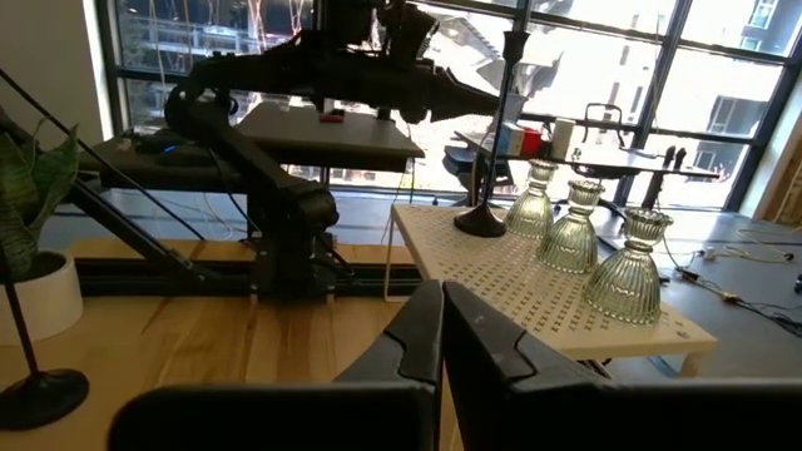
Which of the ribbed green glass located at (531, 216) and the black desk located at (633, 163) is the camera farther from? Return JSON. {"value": "black desk"}
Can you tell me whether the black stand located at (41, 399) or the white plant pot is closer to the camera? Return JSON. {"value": "black stand"}
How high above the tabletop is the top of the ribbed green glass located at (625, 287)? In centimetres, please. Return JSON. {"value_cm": 24.1}
